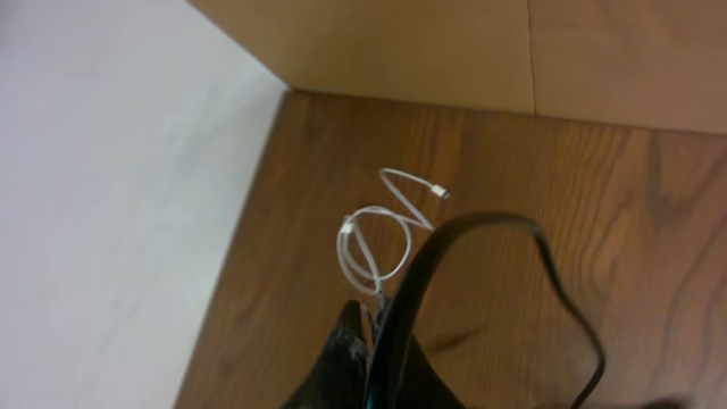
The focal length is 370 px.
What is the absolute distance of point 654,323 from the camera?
0.357m

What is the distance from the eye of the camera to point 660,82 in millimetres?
328

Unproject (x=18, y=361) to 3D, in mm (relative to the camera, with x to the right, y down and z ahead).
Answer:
(-378, 176, 405)

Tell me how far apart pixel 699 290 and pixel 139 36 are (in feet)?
2.144

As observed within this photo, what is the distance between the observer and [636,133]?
1.315ft

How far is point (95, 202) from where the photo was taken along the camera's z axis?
0.433 m

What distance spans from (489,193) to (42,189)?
501mm

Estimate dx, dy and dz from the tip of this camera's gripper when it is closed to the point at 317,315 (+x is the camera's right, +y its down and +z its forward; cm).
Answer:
(-6.0, 12.4, 42.6)

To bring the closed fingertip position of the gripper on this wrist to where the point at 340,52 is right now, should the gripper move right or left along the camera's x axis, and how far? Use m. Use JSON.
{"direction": "left", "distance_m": 0.025}

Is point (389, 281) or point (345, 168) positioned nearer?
point (389, 281)

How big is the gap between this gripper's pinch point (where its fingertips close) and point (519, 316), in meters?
0.373

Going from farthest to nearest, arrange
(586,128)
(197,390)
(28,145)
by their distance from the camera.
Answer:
(197,390) → (586,128) → (28,145)

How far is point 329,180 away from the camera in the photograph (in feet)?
1.857

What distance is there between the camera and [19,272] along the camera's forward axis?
388 mm

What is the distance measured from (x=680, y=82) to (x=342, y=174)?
0.395 m

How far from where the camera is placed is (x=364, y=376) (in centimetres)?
6.3

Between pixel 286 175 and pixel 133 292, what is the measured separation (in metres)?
0.274

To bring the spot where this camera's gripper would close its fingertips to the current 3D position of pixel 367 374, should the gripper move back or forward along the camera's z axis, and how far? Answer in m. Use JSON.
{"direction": "back", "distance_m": 0.031}

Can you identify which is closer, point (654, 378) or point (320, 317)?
point (654, 378)

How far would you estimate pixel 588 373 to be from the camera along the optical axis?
14.56 inches

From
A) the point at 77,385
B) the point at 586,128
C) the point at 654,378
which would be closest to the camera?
the point at 654,378

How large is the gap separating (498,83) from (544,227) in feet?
0.567

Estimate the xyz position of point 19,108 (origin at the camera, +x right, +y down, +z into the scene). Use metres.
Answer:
(-0.333, -0.093, 0.358)

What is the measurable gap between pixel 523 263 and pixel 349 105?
1.129 feet

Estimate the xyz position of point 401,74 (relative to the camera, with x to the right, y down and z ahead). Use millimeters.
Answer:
(53, -164, 471)

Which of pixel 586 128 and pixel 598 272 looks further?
pixel 586 128

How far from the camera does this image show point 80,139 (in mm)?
406
